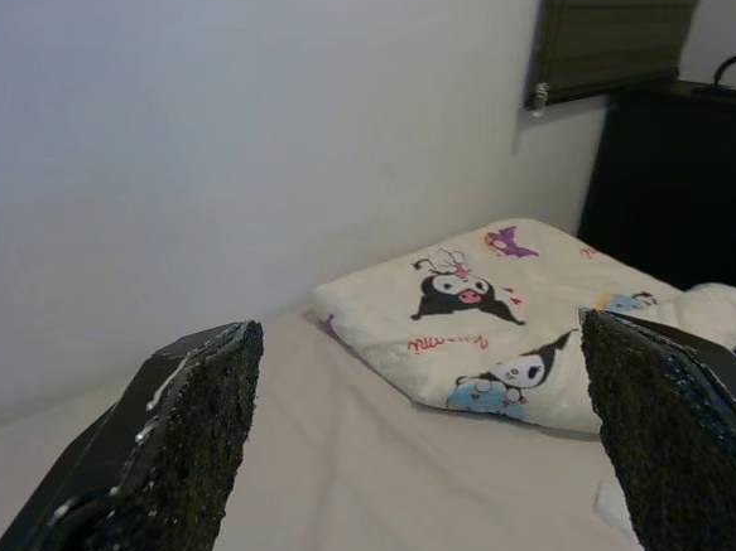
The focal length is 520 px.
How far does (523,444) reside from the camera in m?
0.80

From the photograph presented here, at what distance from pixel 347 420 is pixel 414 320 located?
245mm

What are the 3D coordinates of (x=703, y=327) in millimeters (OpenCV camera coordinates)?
(605, 94, 919)

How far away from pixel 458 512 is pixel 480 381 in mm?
199

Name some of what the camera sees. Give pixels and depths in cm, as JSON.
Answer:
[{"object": "blanket", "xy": [494, 309], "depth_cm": 104.1}]

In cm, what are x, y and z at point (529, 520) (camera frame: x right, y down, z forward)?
(22.2, 33.9, 69.9)

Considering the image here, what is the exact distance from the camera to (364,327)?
0.97 m

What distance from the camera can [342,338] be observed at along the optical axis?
98.4 centimetres

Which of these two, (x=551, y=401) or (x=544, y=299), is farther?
(x=544, y=299)

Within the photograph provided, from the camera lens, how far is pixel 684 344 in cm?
7.9

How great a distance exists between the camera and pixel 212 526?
83mm

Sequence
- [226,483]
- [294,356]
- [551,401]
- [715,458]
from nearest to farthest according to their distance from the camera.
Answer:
[715,458], [226,483], [551,401], [294,356]

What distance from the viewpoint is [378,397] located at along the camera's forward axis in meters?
0.88

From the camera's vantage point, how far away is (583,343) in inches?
4.32

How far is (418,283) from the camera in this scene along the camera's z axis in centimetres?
109.0

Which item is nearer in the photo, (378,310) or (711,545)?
(711,545)

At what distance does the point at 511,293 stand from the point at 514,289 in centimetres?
2.1

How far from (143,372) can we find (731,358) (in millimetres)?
87
